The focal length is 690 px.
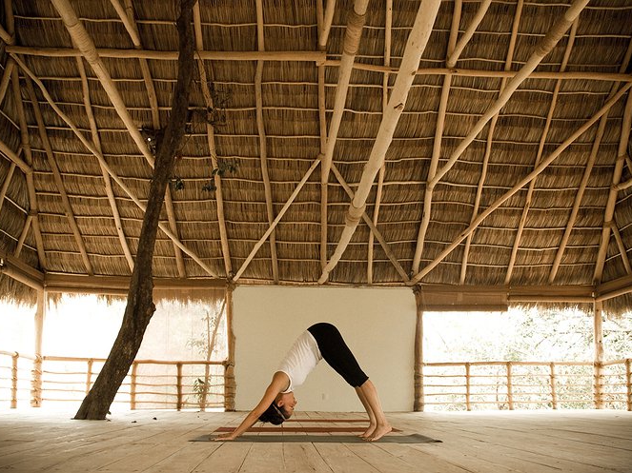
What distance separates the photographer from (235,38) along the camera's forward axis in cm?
750

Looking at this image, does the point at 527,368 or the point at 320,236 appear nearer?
the point at 320,236

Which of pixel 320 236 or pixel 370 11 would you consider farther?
pixel 320 236

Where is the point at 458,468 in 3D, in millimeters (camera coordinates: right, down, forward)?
(520, 851, 2522)

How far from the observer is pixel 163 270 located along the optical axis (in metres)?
9.59

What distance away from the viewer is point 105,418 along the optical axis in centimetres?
581

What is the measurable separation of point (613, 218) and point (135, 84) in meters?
6.32

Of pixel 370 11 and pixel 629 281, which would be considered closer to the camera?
pixel 370 11

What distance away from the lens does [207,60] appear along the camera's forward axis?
7.74 m

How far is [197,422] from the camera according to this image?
5.90 metres

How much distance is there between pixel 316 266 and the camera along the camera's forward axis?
957 centimetres

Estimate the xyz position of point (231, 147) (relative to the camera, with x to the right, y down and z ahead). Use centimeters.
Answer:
(-105, -110, 851)

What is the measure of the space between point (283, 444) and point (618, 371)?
35.5ft

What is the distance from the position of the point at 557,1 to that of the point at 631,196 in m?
2.76

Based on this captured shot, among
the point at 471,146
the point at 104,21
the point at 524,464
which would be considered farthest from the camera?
the point at 471,146

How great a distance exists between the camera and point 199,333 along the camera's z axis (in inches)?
372

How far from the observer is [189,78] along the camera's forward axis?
618 cm

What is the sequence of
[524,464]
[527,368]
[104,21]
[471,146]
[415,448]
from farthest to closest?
[527,368], [471,146], [104,21], [415,448], [524,464]

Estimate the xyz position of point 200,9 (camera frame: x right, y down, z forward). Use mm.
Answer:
(-1216, -2391, 7221)

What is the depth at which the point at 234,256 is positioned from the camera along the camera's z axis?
9485 mm

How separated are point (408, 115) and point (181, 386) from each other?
4676 mm

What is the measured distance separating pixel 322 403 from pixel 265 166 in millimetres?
3256

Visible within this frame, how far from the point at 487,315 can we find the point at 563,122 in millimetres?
6630
